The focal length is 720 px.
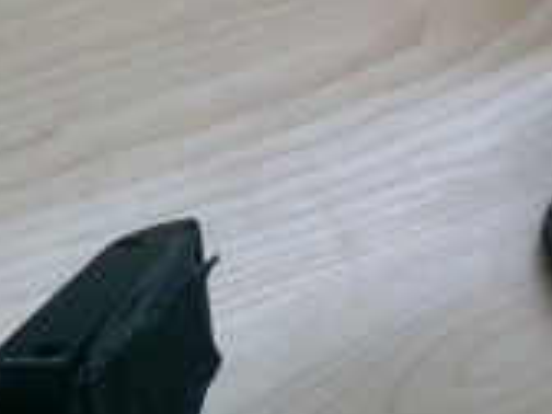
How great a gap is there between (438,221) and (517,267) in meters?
0.03

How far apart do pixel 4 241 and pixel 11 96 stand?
0.184ft

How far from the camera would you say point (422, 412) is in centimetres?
18.6

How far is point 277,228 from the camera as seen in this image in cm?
22.2

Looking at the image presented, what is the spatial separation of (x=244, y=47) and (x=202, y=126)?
0.121ft

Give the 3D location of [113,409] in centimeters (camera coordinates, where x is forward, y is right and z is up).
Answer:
(7.9, -1.7, -2.2)

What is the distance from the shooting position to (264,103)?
0.815 feet

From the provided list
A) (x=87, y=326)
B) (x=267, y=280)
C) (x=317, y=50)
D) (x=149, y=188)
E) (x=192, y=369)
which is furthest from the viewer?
(x=317, y=50)

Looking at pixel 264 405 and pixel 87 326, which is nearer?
pixel 87 326

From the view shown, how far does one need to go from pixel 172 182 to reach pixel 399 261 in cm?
7.6

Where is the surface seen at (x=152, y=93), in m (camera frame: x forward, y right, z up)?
(0.255, -0.039, 0.037)

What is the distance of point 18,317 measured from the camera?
215 mm

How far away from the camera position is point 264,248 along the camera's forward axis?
219 mm

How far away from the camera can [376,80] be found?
0.820 feet

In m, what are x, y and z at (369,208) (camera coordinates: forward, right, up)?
(0.222, 0.029, -0.001)

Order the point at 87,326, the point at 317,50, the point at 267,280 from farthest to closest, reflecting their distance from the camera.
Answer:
the point at 317,50 → the point at 267,280 → the point at 87,326

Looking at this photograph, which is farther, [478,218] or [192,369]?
[478,218]

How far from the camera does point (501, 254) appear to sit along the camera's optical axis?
0.685 ft

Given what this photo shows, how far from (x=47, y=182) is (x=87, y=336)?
0.552 ft

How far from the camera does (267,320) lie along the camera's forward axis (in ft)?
0.68

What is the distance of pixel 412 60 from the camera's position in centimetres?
25.4

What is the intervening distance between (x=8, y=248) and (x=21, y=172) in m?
0.03

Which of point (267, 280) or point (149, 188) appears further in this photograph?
point (149, 188)
